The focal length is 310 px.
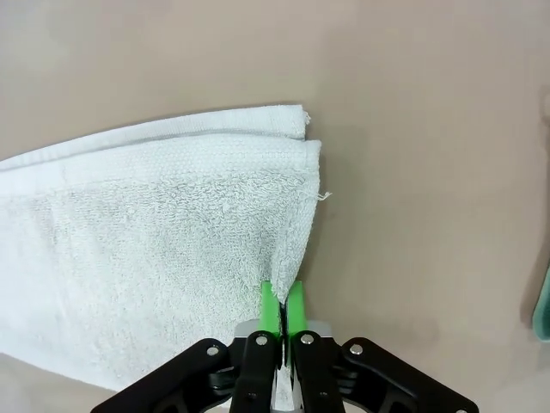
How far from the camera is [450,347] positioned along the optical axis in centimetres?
16.6

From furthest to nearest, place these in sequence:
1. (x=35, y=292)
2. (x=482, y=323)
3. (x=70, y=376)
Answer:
(x=70, y=376) > (x=35, y=292) > (x=482, y=323)

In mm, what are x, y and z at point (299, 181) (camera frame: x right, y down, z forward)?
(10, -13, 139)

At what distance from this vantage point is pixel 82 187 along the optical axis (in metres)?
0.155

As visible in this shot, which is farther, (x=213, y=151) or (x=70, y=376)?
(x=70, y=376)

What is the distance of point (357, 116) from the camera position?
138mm

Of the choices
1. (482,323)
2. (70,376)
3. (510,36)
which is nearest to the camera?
(510,36)

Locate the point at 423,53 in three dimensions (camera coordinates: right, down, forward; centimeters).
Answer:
(7.1, -7.6, 12.6)

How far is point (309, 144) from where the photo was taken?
135mm

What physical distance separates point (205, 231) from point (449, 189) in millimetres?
125

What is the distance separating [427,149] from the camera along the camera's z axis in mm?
138

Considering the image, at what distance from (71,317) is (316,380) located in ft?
0.627

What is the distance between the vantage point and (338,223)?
0.498 feet

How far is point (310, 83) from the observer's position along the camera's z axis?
13.6cm

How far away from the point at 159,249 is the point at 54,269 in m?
0.092

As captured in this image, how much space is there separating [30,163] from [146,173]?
0.322ft

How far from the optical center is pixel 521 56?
0.118m

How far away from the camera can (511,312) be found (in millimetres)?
157

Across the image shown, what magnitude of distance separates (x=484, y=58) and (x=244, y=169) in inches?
5.37

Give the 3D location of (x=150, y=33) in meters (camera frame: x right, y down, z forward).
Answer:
(-0.065, -0.092, 0.134)

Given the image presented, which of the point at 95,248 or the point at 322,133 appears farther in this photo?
the point at 95,248

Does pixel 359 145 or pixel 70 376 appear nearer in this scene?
pixel 359 145

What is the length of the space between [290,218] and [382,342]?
9.8 centimetres
